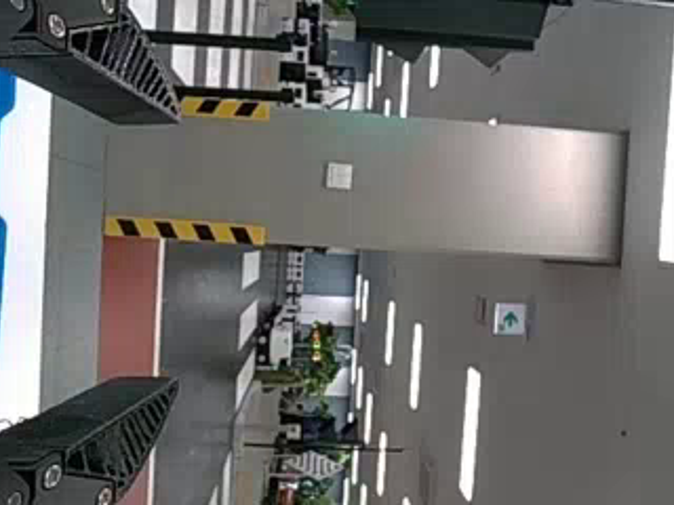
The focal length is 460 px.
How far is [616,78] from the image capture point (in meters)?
2.448

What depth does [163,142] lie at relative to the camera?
2.232 metres

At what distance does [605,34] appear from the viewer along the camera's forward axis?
2.564 m

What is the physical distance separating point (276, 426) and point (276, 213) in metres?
5.819

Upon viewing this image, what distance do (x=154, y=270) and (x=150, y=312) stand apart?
0.267 metres

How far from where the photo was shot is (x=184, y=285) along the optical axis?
346.7 centimetres

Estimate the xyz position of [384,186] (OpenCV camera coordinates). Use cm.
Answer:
(23.8, -33.5, 229.1)

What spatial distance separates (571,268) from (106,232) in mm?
2633

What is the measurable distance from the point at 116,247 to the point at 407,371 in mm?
4483

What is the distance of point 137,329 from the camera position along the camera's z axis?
287.9 cm

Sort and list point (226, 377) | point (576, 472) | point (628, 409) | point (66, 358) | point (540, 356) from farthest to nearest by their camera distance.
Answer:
point (226, 377) > point (540, 356) > point (576, 472) > point (628, 409) > point (66, 358)

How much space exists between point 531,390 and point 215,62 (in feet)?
12.574

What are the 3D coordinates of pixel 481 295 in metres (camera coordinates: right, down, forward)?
(1.323, 0.396, 4.160)

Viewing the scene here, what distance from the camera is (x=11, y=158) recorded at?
462 millimetres

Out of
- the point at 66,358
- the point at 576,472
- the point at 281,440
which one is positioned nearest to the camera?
the point at 66,358

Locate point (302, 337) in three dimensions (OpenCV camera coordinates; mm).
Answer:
(-555, 1362, 7308)

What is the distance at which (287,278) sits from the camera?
7.325m

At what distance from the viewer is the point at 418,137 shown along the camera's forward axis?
230.4cm

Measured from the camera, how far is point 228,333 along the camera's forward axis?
5030 mm

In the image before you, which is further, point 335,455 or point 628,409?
point 335,455

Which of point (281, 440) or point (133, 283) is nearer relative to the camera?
point (133, 283)

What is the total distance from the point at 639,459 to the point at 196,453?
3.395 metres

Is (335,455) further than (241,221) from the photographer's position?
Yes
